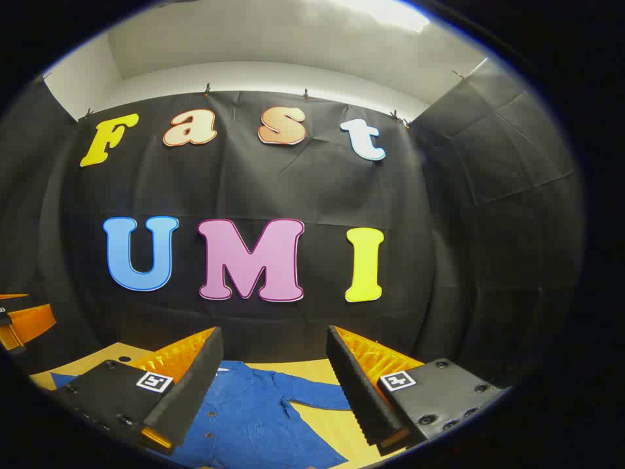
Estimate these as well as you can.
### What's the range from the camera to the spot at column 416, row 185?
939 millimeters

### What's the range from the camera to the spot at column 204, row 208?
676 millimeters

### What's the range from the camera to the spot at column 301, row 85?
1039 millimeters

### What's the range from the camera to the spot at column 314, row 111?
905 millimeters

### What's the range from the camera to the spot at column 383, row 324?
786 millimeters

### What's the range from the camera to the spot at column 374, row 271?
780 millimeters

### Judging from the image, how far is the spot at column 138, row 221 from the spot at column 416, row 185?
1241 millimeters

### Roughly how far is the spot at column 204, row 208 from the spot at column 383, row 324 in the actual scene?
896 millimeters

